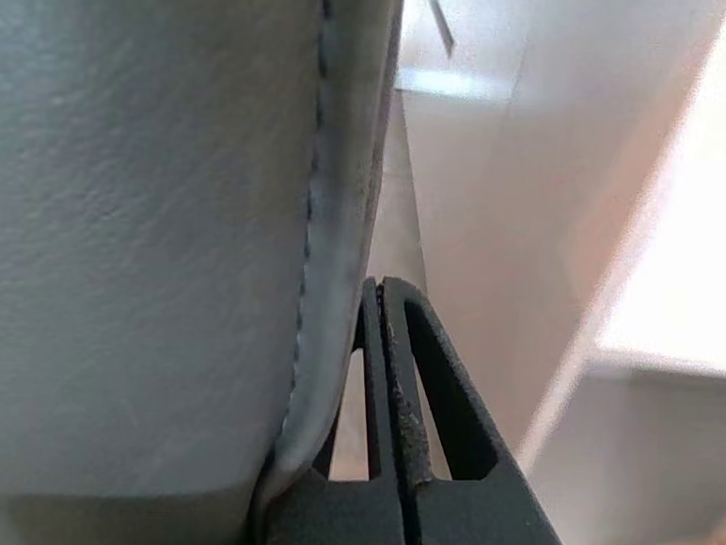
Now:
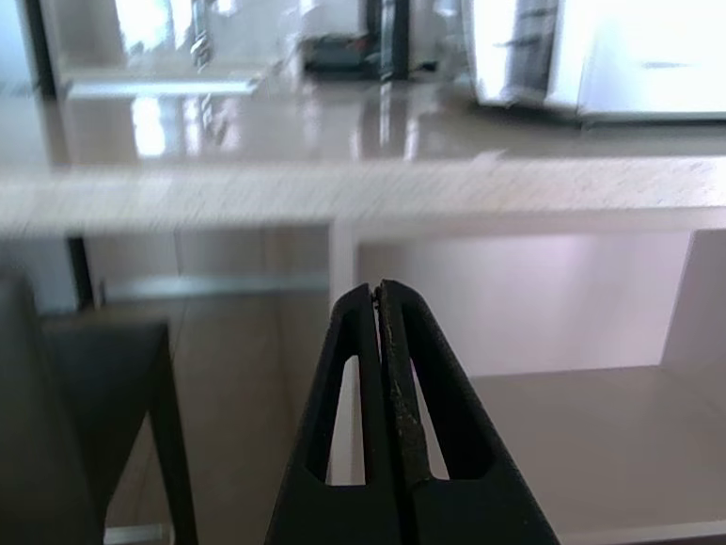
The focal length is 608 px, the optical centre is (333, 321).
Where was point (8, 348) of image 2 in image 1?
out of view
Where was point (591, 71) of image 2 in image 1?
out of view
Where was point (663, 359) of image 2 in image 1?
out of view
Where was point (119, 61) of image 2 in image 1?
out of view
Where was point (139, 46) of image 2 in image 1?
out of view
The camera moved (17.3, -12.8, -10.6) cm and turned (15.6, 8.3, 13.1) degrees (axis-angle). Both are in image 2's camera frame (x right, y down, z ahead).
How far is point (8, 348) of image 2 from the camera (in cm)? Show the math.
Match in image 1: out of view, so can't triangulate
Depth ≈ 42.2 cm
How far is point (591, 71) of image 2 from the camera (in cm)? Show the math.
Match in image 1: out of view, so can't triangulate
Depth ≈ 51.6 cm
